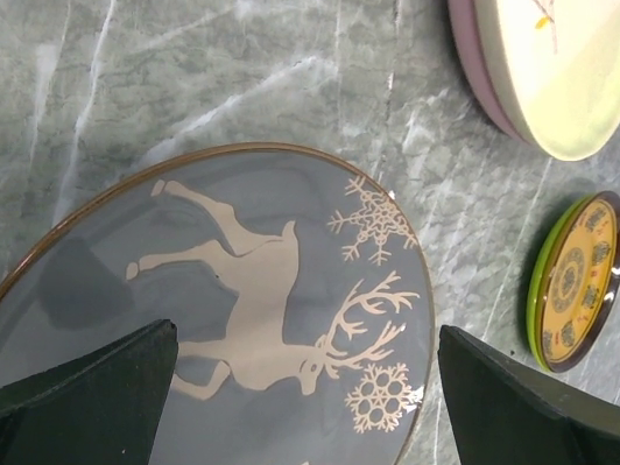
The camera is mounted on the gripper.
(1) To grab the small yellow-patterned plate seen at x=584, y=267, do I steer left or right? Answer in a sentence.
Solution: Relative to the end effector, the small yellow-patterned plate seen at x=584, y=267 falls on the right.
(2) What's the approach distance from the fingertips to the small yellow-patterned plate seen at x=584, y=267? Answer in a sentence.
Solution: Depth-wise, along the approach, the small yellow-patterned plate seen at x=584, y=267 lies in front of the fingers by 179 millimeters.
